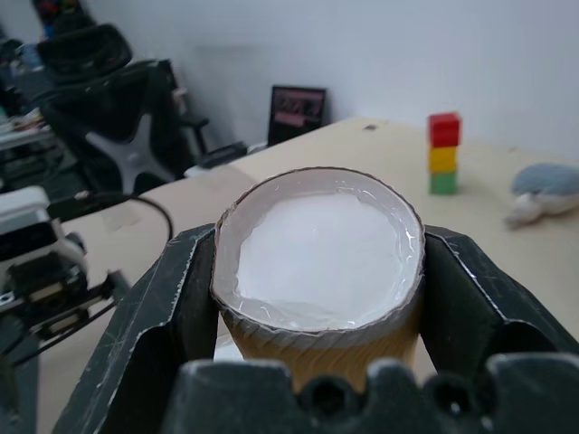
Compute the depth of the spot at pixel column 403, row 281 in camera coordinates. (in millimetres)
The spot at pixel column 403, row 281 sits about 78 mm away.
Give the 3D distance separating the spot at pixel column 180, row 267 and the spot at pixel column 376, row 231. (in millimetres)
I get 50 mm.
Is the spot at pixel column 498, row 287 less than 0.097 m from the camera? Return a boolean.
true
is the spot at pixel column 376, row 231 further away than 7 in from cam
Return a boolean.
false
